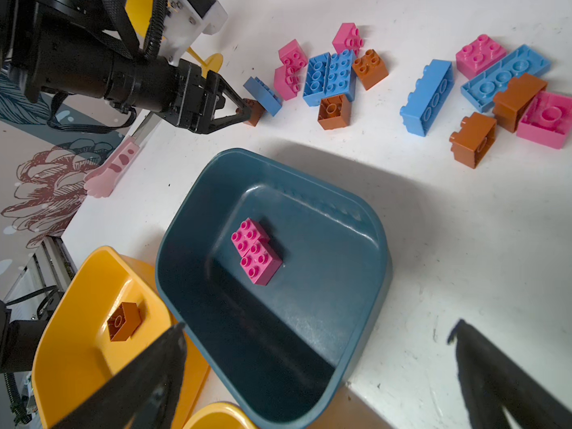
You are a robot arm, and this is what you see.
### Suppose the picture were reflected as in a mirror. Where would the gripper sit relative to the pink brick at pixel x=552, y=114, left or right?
right

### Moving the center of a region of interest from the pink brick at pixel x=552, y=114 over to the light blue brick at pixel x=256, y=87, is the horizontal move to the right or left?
left

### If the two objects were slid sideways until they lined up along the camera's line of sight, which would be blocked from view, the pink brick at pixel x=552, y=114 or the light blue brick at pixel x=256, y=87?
the light blue brick

